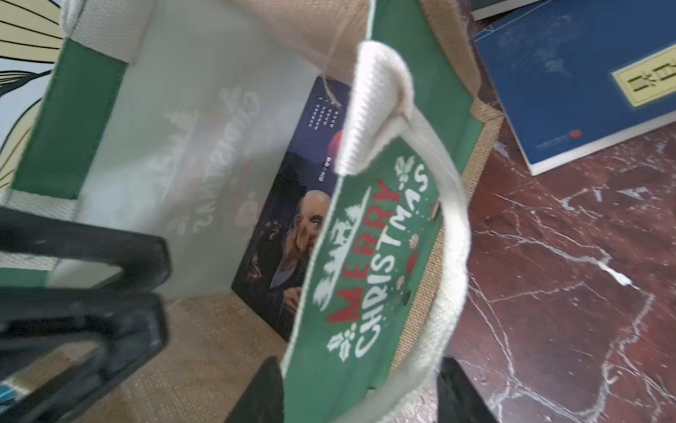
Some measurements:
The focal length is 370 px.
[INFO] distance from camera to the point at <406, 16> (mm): 146
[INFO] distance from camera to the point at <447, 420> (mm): 89
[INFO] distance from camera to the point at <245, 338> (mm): 313
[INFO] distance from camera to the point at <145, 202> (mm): 256
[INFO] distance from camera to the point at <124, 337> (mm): 101
